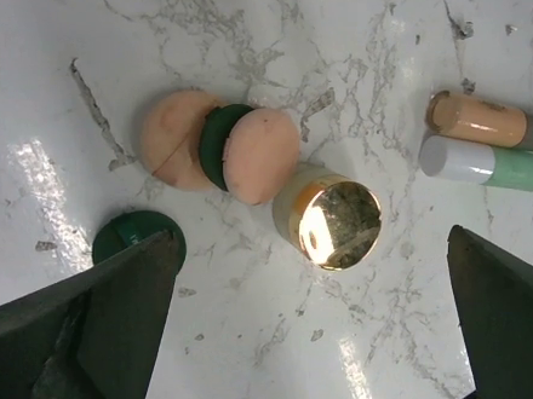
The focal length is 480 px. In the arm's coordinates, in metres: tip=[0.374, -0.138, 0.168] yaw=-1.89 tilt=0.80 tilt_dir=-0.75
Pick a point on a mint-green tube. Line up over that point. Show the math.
Mint-green tube: at (491, 165)
Where the gripper would land: (223, 176)
Gap right in the image ≈ 0.195 m
Gap up in the image ≈ -0.006 m (as if seen from straight overhead; perspective puts the point's pixel above the landing spot)
Image right, in the arm's axes = (cos(yaw), sin(yaw)) = (cos(-1.89), sin(-1.89)) = (-0.314, -0.949)
Image up, in the arm's axes = (-sin(yaw), cos(yaw)) = (0.949, -0.314)
Move = gap right × image right + gap up × image up = 0.195 × (-0.314, -0.949) + (-0.006) × (0.949, -0.314) = (-0.067, -0.183) m
Target = tip + move = (0.374, -0.138) + (-0.067, -0.183) = (0.307, -0.321) m
Distance to move = √((-0.067)² + (-0.183)²) = 0.195 m
Lined up to begin with (within 0.02 m)? 0.195 ≥ 0.02, so no
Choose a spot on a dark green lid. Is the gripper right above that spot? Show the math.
Dark green lid: at (216, 144)
Where the gripper would land: (223, 176)
Gap right in the image ≈ -0.003 m
Gap up in the image ≈ 0.018 m
Image right, in the arm's axes = (cos(yaw), sin(yaw)) = (cos(-1.89), sin(-1.89)) = (-0.314, -0.949)
Image up, in the arm's axes = (-sin(yaw), cos(yaw)) = (0.949, -0.314)
Move = gap right × image right + gap up × image up = -0.003 × (-0.314, -0.949) + 0.018 × (0.949, -0.314) = (0.018, -0.003) m
Target = tip + move = (0.374, -0.138) + (0.018, -0.003) = (0.392, -0.141) m
Distance to move = √(0.018² + (-0.003)²) = 0.018 m
Lined up (within 0.02 m)? 0.018 < 0.02, so yes
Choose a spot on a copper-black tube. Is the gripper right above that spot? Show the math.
Copper-black tube: at (491, 120)
Where the gripper would land: (223, 176)
Gap right in the image ≈ 0.192 m
Gap up in the image ≈ 0.025 m
Image right, in the arm's axes = (cos(yaw), sin(yaw)) = (cos(-1.89), sin(-1.89)) = (-0.314, -0.949)
Image up, in the arm's axes = (-sin(yaw), cos(yaw)) = (0.949, -0.314)
Move = gap right × image right + gap up × image up = 0.192 × (-0.314, -0.949) + 0.025 × (0.949, -0.314) = (-0.037, -0.190) m
Target = tip + move = (0.374, -0.138) + (-0.037, -0.190) = (0.337, -0.328) m
Distance to move = √((-0.037)² + (-0.190)²) = 0.194 m
Lined up (within 0.02 m)? 0.194 ≥ 0.02, so no
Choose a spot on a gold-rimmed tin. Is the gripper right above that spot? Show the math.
Gold-rimmed tin: at (339, 225)
Where the gripper would land: (223, 176)
Gap right in the image ≈ 0.064 m
Gap up in the image ≈ -0.032 m
Image right, in the arm's axes = (cos(yaw), sin(yaw)) = (cos(-1.89), sin(-1.89)) = (-0.314, -0.949)
Image up, in the arm's axes = (-sin(yaw), cos(yaw)) = (0.949, -0.314)
Move = gap right × image right + gap up × image up = 0.064 × (-0.314, -0.949) + (-0.032) × (0.949, -0.314) = (-0.050, -0.051) m
Target = tip + move = (0.374, -0.138) + (-0.050, -0.051) = (0.324, -0.189) m
Distance to move = √((-0.050)² + (-0.051)²) = 0.071 m
Lined up (within 0.02 m)? 0.071 ≥ 0.02, so no
